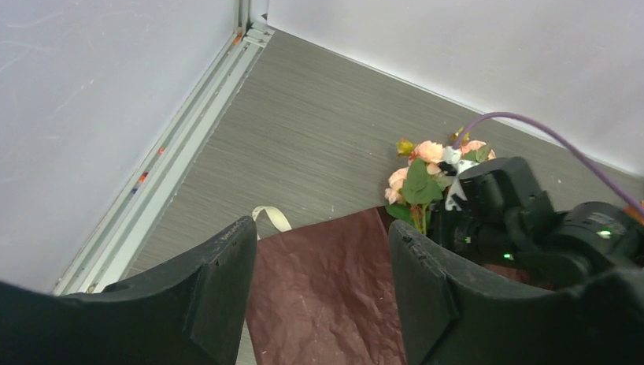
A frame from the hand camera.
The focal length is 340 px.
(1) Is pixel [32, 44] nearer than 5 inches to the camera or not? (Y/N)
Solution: N.
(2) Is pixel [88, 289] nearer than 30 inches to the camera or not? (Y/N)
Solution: Y.
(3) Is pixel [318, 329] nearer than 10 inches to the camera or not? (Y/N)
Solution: N.
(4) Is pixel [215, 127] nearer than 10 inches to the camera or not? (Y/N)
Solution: N.
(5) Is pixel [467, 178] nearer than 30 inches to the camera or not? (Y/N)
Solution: Y.
